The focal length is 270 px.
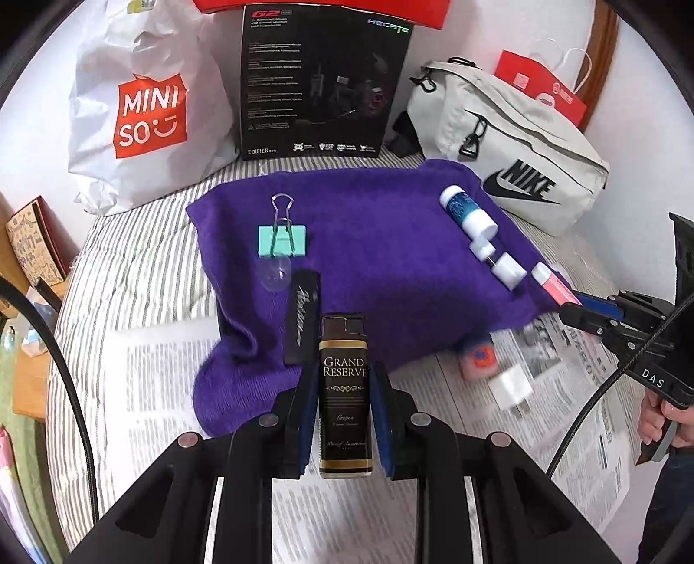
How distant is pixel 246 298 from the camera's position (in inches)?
7.69

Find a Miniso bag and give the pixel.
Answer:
(143, 109)

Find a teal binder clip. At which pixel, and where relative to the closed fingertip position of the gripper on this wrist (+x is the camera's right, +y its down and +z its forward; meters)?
[282, 241], offset (-0.053, -0.087, 0.094)

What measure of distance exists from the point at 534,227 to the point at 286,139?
420 millimetres

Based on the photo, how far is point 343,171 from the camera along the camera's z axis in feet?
0.885

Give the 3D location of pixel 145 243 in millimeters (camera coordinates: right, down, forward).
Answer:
(-213, -63, 226)

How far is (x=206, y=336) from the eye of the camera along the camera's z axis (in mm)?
184

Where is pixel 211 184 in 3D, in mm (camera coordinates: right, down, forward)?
(-170, -151, 290)

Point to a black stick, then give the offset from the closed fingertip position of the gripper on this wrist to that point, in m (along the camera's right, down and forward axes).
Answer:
[302, 321], offset (-0.029, -0.020, 0.056)

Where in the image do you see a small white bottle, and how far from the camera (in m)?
(499, 263), 0.242 m

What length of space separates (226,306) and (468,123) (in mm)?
368

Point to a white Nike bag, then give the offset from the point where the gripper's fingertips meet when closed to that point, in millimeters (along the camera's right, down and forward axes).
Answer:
[512, 143], offset (243, -260, 144)

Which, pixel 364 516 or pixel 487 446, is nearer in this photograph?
pixel 487 446

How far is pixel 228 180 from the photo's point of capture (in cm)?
29.7

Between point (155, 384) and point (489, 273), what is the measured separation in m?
0.328

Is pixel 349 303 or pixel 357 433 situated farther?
pixel 349 303

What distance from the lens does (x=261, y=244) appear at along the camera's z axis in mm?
222

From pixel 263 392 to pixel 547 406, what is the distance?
0.249m

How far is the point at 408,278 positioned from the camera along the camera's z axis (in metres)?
0.237

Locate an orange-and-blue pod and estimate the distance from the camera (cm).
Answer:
(477, 360), 18.4 cm

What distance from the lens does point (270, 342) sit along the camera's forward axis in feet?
0.603

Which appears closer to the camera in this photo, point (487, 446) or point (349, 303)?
point (487, 446)

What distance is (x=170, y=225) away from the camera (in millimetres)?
244
